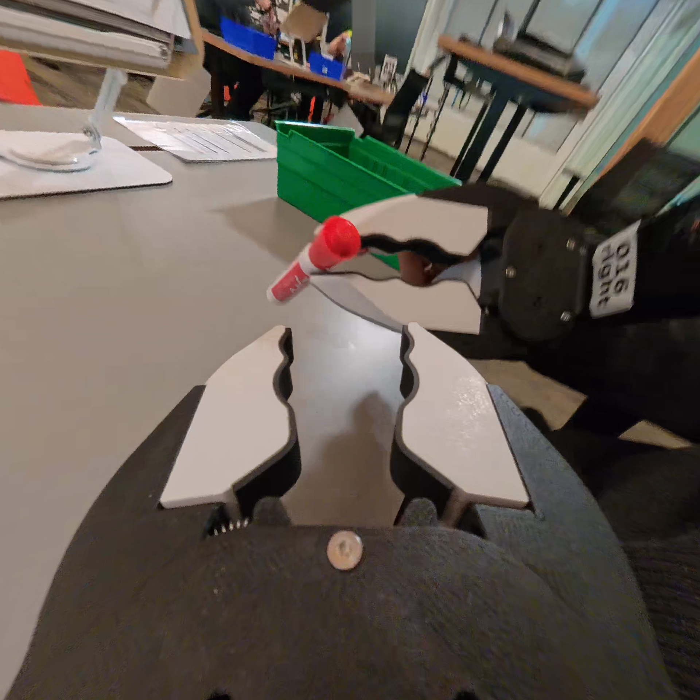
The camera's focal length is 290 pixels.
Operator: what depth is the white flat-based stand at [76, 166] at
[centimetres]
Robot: 35.8
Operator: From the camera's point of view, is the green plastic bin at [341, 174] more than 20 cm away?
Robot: Yes.
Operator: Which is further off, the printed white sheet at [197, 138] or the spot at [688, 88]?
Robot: spot at [688, 88]
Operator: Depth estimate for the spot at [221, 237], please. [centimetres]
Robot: 36.4
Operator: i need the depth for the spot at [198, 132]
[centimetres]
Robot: 60.2
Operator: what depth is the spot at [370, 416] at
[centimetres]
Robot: 24.3
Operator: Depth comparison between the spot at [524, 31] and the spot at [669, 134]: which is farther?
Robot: spot at [669, 134]
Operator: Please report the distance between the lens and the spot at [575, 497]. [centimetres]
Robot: 6.2
